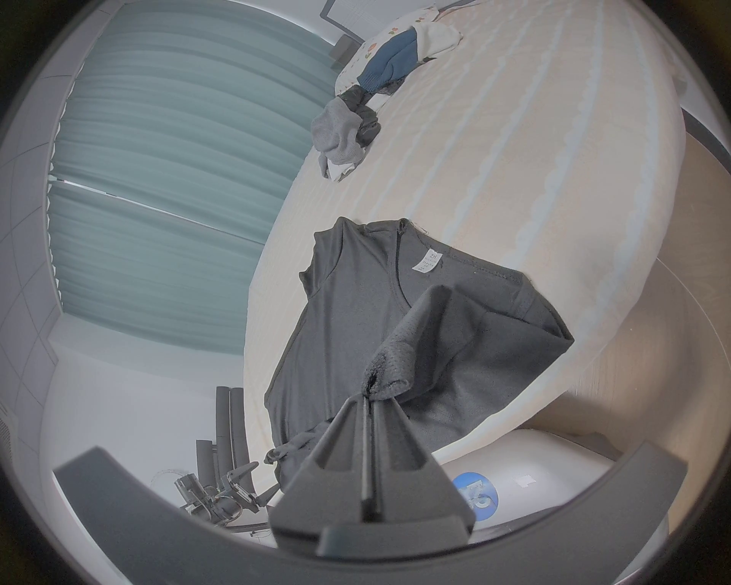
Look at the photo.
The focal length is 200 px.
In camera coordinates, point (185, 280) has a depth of 1.47 m.
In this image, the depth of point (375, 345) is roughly 0.24 m.
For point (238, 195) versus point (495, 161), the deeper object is point (238, 195).
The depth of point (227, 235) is 1.45 m.
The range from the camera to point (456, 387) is 0.14 m.
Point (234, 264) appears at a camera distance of 1.62 m.
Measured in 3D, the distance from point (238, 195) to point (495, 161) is 1.75 m.
